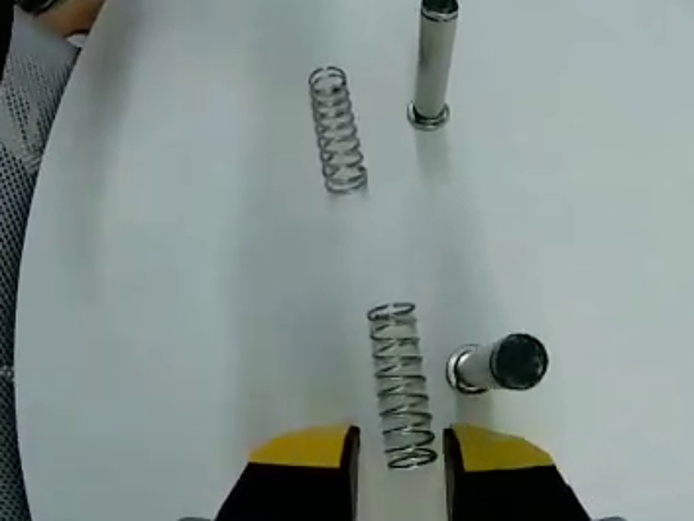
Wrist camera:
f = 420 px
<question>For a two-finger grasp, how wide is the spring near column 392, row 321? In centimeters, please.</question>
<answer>roughly 1.7 centimetres</answer>
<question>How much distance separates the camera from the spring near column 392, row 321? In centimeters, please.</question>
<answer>The spring near column 392, row 321 sits about 14.1 centimetres away.</answer>
